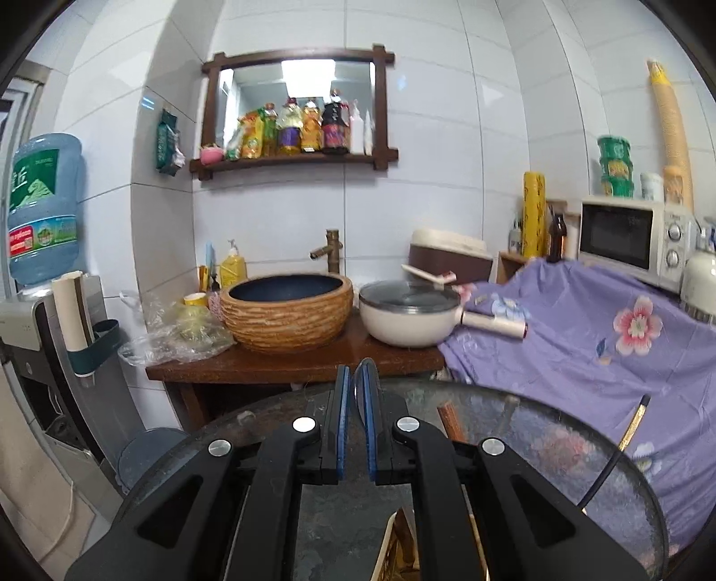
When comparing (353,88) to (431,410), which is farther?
(353,88)

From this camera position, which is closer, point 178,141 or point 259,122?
point 178,141

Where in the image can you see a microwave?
[636, 242]

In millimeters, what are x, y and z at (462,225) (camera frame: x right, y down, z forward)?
(437, -316, 1063)

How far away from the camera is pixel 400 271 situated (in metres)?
1.081

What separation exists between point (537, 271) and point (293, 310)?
2.802 ft

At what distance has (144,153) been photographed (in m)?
0.506

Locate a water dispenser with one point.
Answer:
[40, 277]

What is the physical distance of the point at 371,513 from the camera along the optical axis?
0.266 meters

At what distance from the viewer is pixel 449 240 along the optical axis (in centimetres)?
85.0

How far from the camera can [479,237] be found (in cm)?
108.9

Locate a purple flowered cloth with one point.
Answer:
(604, 349)

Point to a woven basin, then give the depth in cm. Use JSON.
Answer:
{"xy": [287, 313], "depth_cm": 60.9}

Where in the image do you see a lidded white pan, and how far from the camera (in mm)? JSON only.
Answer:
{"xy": [407, 317], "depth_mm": 640}

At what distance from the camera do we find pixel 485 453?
0.201 ft

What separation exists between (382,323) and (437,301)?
15.5 cm

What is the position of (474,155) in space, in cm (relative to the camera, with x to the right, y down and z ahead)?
(50.1, -62.2, 98.2)

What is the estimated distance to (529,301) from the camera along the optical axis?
78.0 centimetres

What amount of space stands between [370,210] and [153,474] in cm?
101.6

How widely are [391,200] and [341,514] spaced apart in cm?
98.9

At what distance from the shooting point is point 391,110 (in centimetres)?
88.7

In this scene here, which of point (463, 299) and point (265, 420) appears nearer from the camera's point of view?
point (265, 420)
